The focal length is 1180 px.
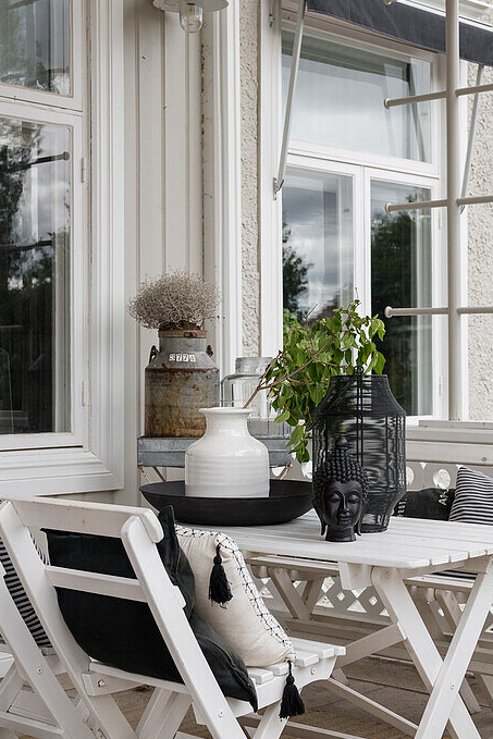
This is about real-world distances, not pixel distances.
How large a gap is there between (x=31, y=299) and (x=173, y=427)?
0.74 m

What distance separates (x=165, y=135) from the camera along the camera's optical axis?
5.01 meters

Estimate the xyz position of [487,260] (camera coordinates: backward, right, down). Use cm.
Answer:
(-729, 149, -67)

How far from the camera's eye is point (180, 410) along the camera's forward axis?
4489 millimetres

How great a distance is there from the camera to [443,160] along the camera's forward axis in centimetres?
690

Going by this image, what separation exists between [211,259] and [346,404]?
2.12m

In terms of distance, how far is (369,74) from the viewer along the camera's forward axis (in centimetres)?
655

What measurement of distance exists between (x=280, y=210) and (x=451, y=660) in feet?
11.1

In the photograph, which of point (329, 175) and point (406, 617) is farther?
point (329, 175)

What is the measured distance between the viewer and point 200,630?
2.52m

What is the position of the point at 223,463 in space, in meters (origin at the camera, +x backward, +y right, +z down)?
(-3.27, -0.06, 0.26)

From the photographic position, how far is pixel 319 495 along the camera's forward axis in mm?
3016

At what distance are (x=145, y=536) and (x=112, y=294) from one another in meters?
2.56

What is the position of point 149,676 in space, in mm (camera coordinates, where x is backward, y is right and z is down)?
(-2549, -208, 658)

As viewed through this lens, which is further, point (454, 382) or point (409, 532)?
point (454, 382)

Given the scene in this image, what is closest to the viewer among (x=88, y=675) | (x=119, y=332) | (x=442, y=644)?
(x=88, y=675)

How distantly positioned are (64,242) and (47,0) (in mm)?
952

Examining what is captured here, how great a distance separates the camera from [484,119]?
721cm

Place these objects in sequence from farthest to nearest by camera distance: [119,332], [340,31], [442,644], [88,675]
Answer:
[340,31] → [119,332] → [442,644] → [88,675]

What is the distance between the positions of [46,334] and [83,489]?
622mm

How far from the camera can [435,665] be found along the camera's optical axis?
9.61ft

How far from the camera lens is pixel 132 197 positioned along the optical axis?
4.87 meters

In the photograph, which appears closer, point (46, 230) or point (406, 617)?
point (406, 617)
